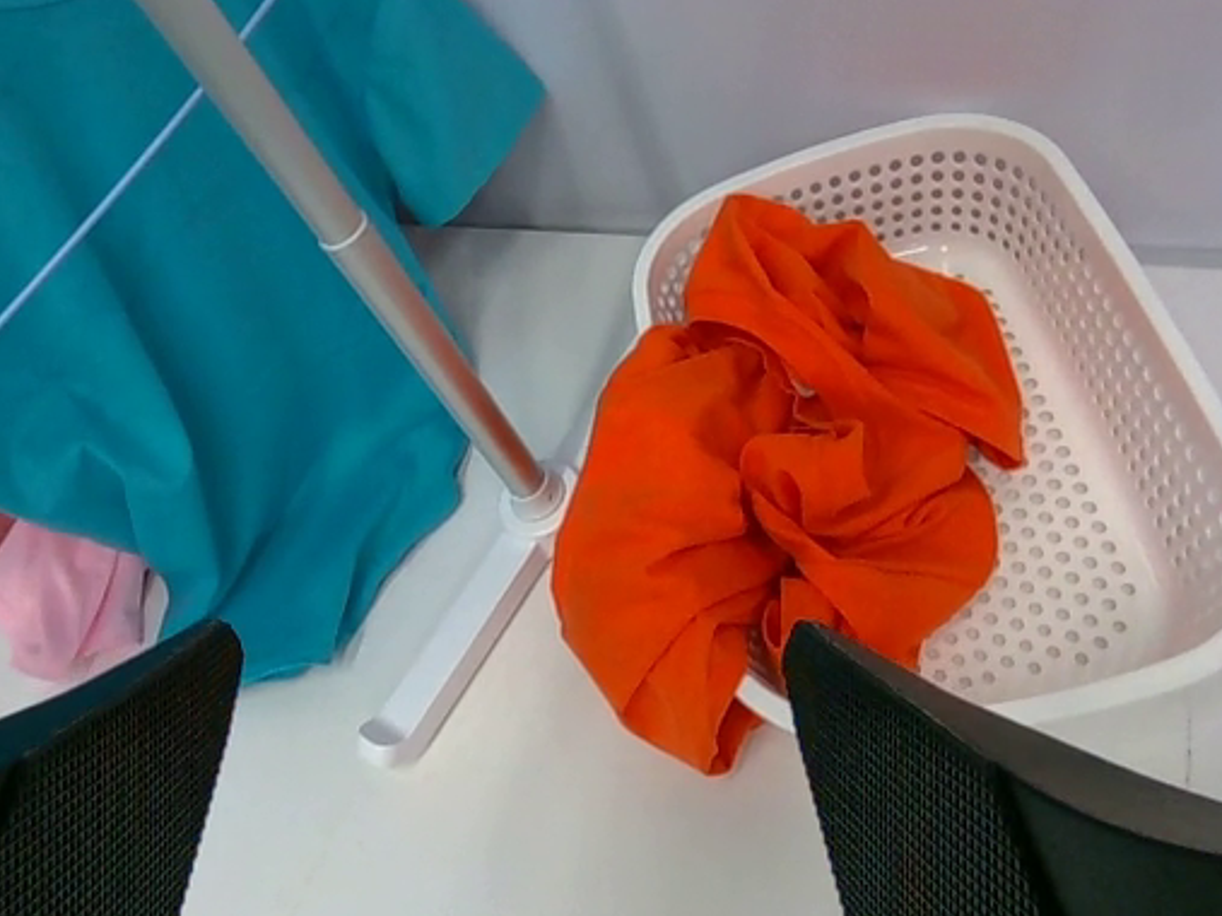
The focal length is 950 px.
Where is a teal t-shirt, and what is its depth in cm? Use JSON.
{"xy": [198, 403], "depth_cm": 57.9}
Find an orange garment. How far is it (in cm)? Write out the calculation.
Position in the image: (777, 478)
Endpoints: (603, 390), (963, 606)
Size in pixels = √((963 - 603)² + (606 - 390)²) = 420 px
Actual size ≈ 21.0 cm
Depth = focal length × actual size / size in pixels = 950 × 21.0 / 420 = 47.5 cm
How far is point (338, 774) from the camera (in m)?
0.570
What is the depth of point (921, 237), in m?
0.588
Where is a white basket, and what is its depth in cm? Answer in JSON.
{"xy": [1134, 584], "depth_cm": 45.7}
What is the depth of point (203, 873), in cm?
57.2
